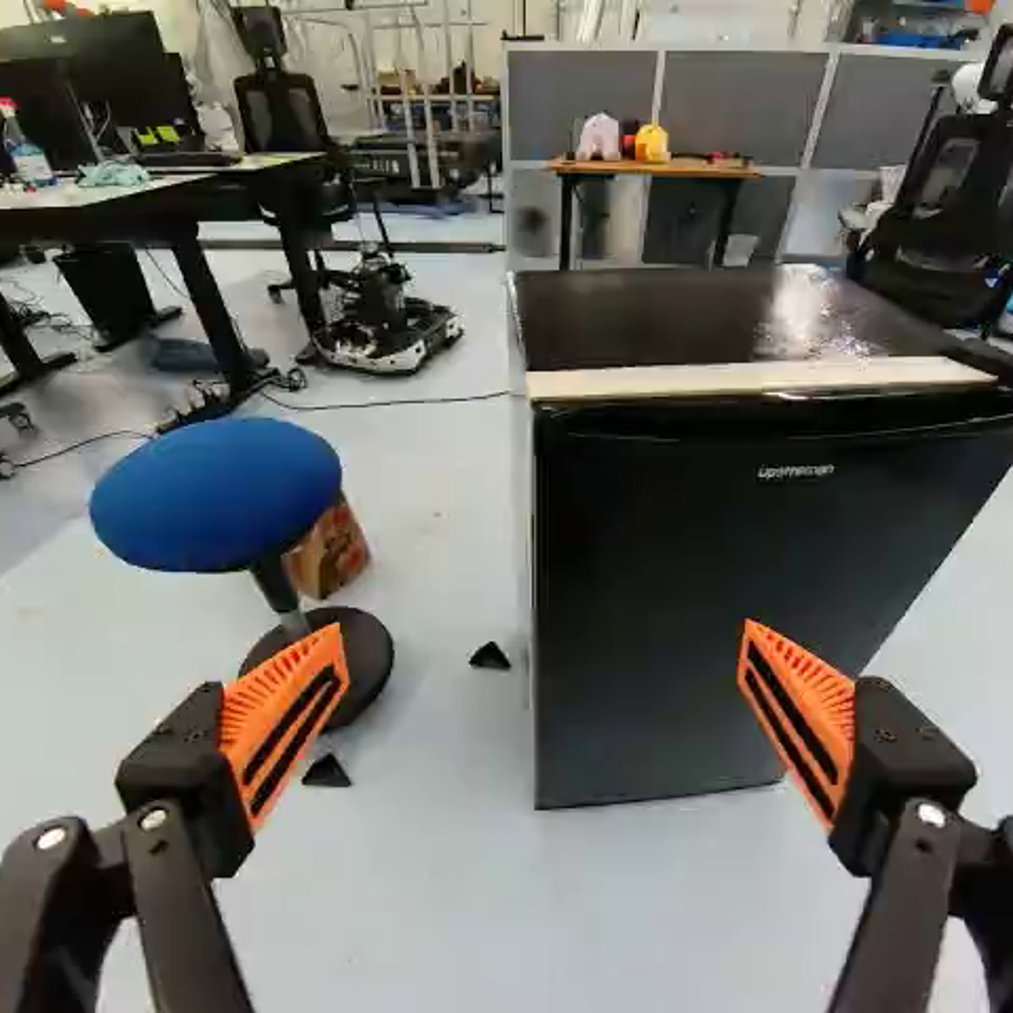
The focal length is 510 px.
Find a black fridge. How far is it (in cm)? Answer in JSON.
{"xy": [773, 448], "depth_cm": 42.4}
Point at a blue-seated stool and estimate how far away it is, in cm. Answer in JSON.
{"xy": [224, 494], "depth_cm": 71.2}
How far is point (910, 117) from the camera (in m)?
2.408
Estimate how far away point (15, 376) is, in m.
2.178
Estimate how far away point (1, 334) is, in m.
2.057
